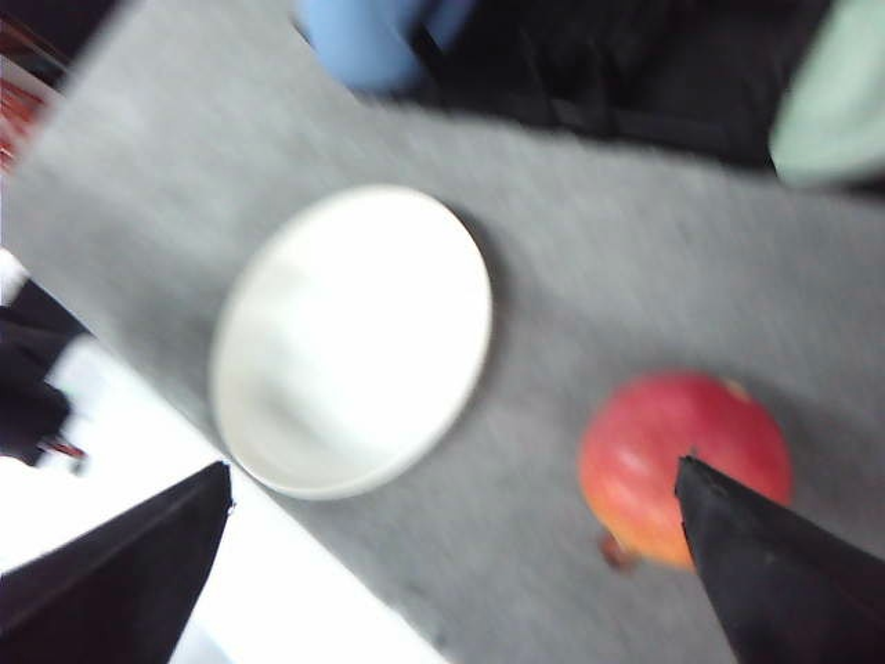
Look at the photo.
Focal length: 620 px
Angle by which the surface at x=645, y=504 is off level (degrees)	20
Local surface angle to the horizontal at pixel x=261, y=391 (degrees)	19
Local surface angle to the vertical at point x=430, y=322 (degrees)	88
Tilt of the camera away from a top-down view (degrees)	35
